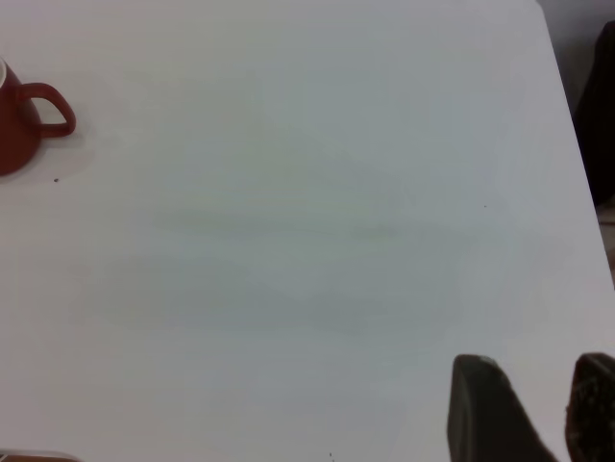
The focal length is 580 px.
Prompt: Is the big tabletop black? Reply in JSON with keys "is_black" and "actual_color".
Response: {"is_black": false, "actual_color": "pale grey-white"}

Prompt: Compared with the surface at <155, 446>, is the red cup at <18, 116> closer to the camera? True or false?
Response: False

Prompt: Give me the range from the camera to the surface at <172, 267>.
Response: About 50.5 centimetres

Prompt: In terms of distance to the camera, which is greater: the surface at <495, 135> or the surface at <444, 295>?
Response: The surface at <495, 135>

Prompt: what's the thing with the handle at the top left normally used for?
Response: It's a mug, used for drinking hot drinks like coffee or tea.

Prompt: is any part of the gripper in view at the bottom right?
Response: Yes, two dark fingers.

